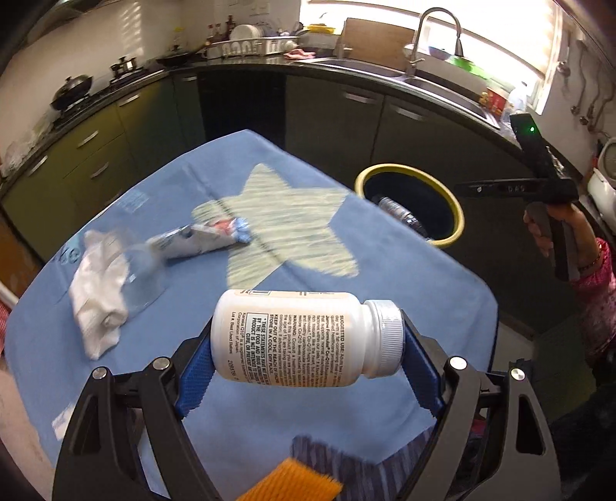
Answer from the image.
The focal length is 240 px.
What depth does the camera see point (469, 187) at?
A) 9.3 cm
B) 14.6 cm
C) 36.1 cm
D) 23.0 cm
Answer: D)
I need the actual distance from point (389, 343) to point (211, 109), not the on-screen one.
A) 137.4 cm
B) 552.7 cm
C) 218.5 cm
D) 347.5 cm
Answer: A)
Measure how far point (239, 335) and point (160, 127) are from each other.
A) 421.8 cm
B) 158.9 cm
C) 687.2 cm
D) 258.9 cm
Answer: B)
Does point (205, 151) sit beyond the 80 cm mark from the camera?
A) No
B) Yes
Answer: A)
Who's farther from the camera here, point (211, 109) or point (213, 304)?
A) point (211, 109)
B) point (213, 304)
Answer: A)
Point (160, 127): more than 300 cm from the lens or not?
A) Yes
B) No
Answer: B)
